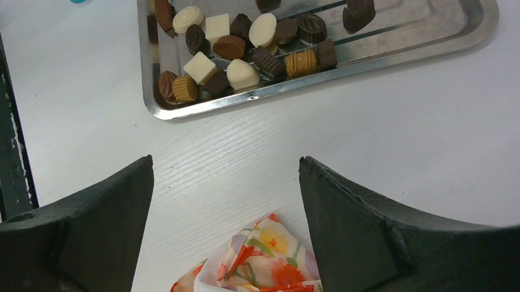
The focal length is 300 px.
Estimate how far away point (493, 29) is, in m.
0.255
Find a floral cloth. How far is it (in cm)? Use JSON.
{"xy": [265, 264], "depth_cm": 25.4}
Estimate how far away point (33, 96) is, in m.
0.398
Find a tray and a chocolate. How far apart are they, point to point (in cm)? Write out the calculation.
Tray: pixel (436, 6), depth ≈ 28.2 cm
Chocolate: pixel (311, 23), depth ≈ 29.7 cm
Offset in the image plane ≈ 11.7 cm
Depth offset = 29.7 - 28.2 = 1.5 cm
Distance = √(offset in the image plane² + depth offset²) = √(11.7² + 1.5²) = 11.8 cm
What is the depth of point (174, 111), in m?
0.319
